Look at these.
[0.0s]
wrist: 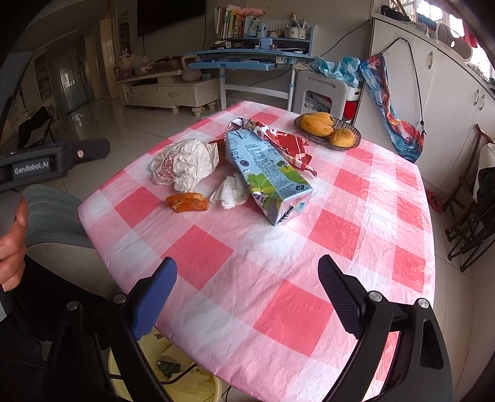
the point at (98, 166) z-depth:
105 cm
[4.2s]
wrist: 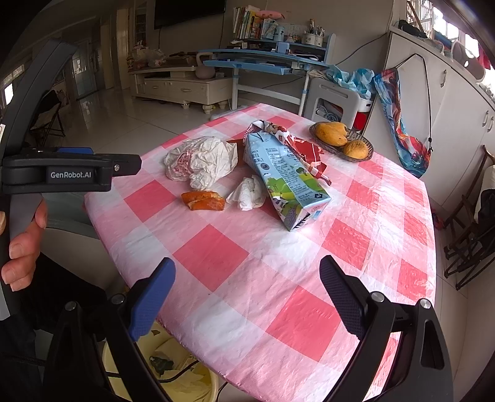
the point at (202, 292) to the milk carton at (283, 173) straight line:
16 cm
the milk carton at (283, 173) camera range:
22 cm
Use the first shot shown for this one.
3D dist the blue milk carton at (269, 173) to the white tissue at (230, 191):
5 cm
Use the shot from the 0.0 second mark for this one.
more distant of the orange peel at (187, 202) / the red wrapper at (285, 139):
the red wrapper
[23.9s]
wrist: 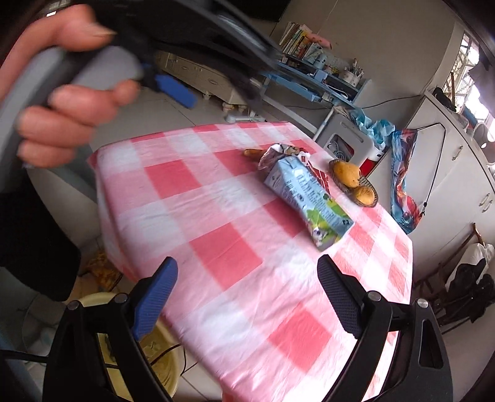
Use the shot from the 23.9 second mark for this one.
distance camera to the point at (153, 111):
116 cm
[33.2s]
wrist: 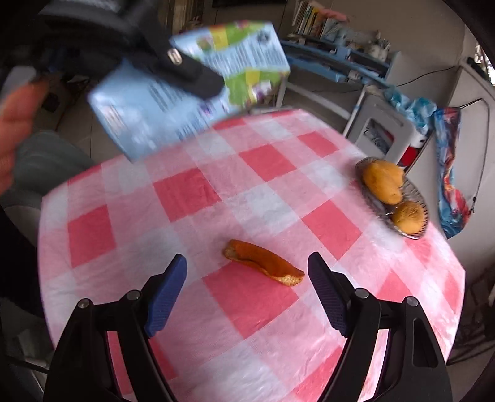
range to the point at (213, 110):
10 cm
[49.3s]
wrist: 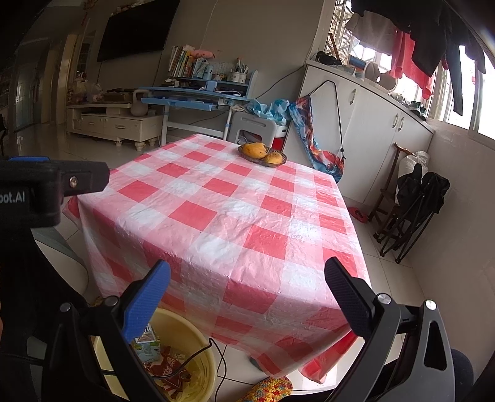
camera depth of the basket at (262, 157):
53 cm
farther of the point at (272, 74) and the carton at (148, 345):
the point at (272, 74)
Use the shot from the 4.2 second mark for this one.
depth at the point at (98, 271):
54 cm
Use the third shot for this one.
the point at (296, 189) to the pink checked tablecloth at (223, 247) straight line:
12 cm
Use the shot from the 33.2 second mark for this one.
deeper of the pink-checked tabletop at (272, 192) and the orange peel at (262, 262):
the pink-checked tabletop
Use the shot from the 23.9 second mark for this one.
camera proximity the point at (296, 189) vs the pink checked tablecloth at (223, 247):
the pink checked tablecloth at (223, 247)
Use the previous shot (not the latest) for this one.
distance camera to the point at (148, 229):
14 cm
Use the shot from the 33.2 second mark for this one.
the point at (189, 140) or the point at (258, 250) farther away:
the point at (189, 140)
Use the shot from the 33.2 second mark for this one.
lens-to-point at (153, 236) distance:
14 cm
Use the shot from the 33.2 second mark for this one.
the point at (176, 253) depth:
14 cm
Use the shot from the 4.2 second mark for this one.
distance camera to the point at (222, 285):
16 cm
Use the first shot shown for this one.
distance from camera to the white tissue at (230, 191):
22 cm
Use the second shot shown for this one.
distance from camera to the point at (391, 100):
70 cm
